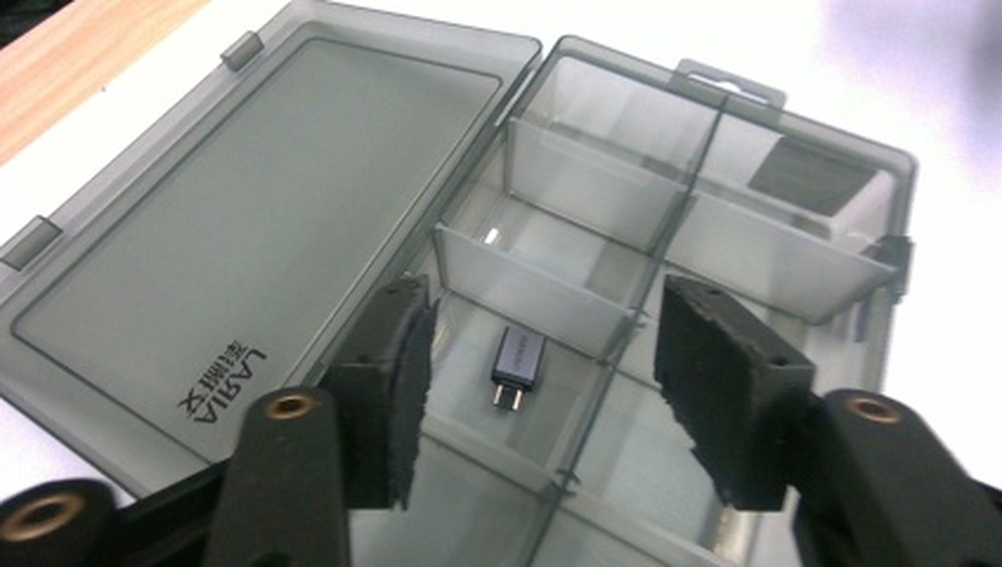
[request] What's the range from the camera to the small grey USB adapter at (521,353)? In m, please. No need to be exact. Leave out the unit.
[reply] 0.17
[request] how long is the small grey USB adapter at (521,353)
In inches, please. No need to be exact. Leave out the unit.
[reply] 1
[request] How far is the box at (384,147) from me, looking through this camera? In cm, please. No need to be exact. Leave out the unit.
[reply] 21
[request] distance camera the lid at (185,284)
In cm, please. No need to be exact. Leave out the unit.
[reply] 19
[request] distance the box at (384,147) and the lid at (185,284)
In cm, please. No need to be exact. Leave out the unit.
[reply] 9
